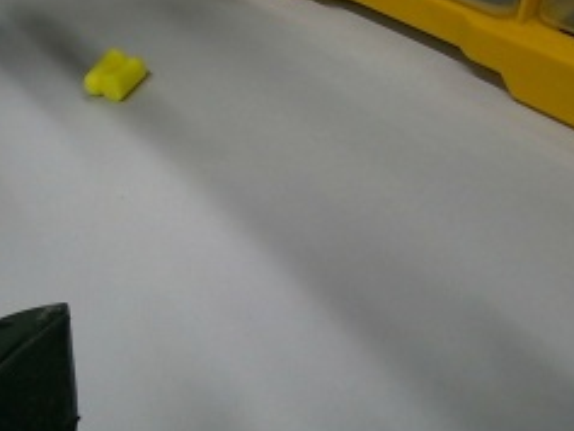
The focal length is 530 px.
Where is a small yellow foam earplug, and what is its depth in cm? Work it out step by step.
Location: (117, 73)
Edge pixels: (94, 96), (132, 58)
Span in the image = √((132 - 94)² + (96 - 58)²) = 54 px
Real span ≈ 2.5 cm
Depth = focal length × real span / span in the image = 530 × 2.5 / 54 = 24.5 cm
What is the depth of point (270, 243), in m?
0.183
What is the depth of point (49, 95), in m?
0.258
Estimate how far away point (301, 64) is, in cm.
24.5
